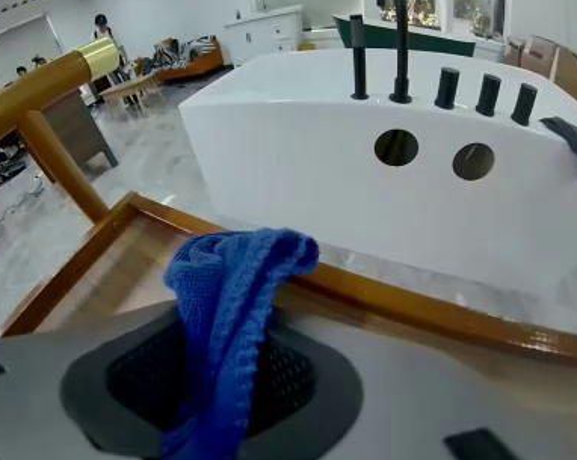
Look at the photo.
The depth of the cloth near (x=225, y=297) is 3.1 inches.
By my estimate, the black faucet near (x=402, y=64) is 16.7 inches from the camera.
The picture puts the spot at pixel (x=376, y=290) at a depth of 4.6 inches.
The direct distance between the cloth near (x=225, y=297) and the black faucet near (x=402, y=64) works out to 22.8 inches.
